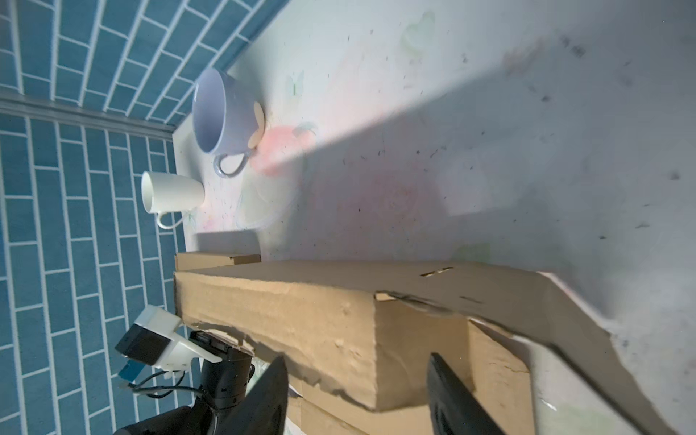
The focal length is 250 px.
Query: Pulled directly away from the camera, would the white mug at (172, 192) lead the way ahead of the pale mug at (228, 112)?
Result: yes
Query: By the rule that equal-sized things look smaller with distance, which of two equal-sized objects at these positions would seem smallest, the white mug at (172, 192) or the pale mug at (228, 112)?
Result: the white mug
